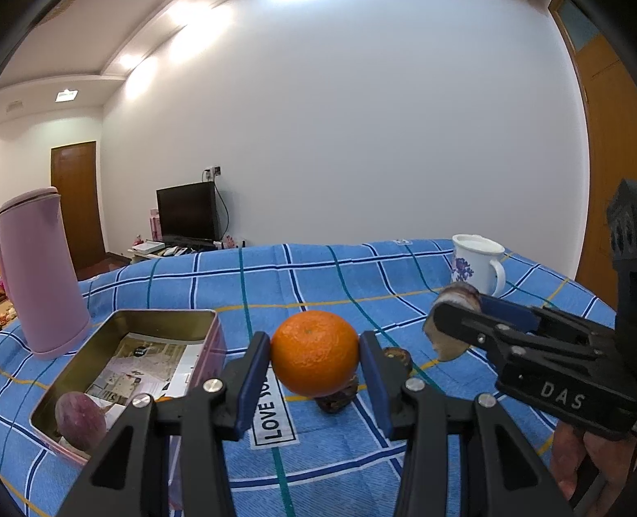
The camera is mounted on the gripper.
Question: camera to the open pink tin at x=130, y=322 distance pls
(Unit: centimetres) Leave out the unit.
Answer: 24.1

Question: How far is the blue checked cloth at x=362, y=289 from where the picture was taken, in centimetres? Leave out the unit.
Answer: 39.3

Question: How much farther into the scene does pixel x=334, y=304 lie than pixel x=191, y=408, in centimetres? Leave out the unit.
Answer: 29.4

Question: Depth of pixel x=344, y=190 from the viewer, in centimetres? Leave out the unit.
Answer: 138.7

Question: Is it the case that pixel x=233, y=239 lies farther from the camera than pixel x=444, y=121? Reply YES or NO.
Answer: YES.

